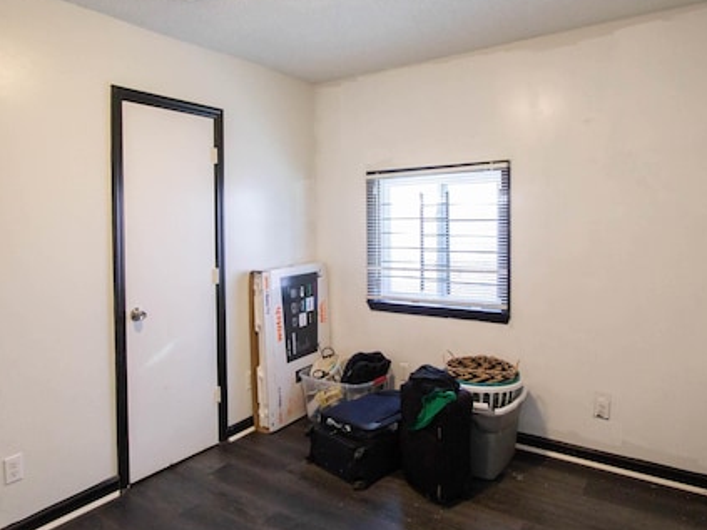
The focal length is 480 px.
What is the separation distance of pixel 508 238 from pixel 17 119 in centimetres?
264

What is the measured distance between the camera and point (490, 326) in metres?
3.10

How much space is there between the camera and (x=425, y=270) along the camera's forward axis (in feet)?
11.0

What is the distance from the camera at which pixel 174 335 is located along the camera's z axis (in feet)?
9.18

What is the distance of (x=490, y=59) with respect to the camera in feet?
9.67

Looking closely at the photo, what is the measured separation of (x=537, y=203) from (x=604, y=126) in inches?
21.2

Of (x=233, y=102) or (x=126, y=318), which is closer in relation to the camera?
(x=126, y=318)

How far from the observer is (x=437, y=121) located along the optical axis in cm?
319

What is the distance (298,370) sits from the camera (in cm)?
348

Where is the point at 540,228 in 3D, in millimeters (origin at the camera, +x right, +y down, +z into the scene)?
(1105, -222, 2888)

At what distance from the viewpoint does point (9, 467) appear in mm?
2125

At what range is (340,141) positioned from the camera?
143 inches

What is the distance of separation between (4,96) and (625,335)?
3247 millimetres

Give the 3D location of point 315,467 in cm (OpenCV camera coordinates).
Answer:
(-22, 115, 283)

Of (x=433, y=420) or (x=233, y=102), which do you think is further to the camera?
(x=233, y=102)

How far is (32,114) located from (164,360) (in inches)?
56.1

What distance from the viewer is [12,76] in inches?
79.8

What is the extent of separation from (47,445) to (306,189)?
230 cm

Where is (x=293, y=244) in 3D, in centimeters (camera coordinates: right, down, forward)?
(-45, -15, 361)

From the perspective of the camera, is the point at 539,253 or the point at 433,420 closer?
the point at 433,420

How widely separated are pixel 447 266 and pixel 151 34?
2269 mm
